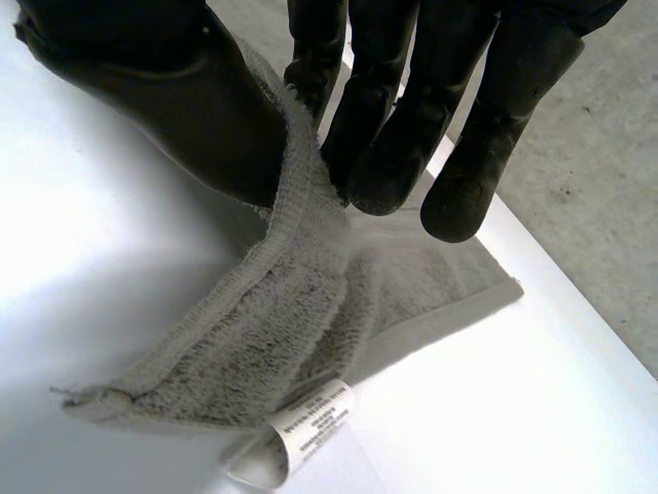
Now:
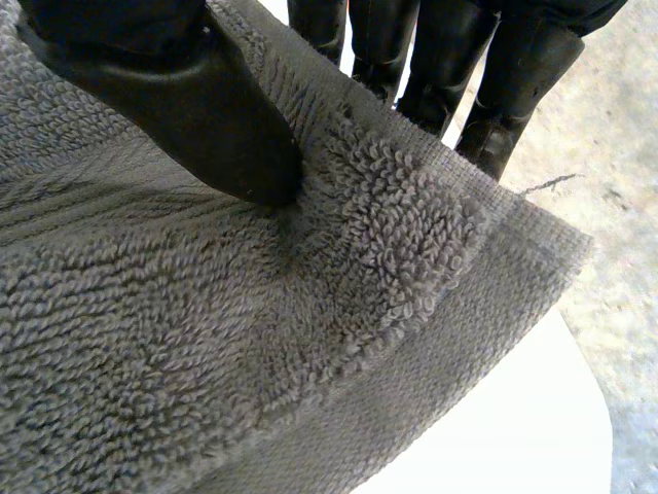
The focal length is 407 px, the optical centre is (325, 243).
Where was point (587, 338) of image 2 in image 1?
out of view
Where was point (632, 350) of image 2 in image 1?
out of view
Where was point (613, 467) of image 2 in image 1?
out of view
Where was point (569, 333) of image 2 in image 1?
out of view
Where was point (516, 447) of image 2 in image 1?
out of view
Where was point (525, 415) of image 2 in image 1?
out of view
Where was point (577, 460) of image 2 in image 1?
out of view
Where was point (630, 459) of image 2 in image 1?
out of view
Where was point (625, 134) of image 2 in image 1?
out of view
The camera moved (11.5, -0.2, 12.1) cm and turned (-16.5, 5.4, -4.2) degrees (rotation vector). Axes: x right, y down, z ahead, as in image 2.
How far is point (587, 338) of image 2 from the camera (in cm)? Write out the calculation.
In image 1: out of view, so can't triangulate
Depth by eye ≈ 48.1 cm
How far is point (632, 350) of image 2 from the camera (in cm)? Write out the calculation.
In image 1: out of view, so can't triangulate
Depth by eye ≈ 45.6 cm
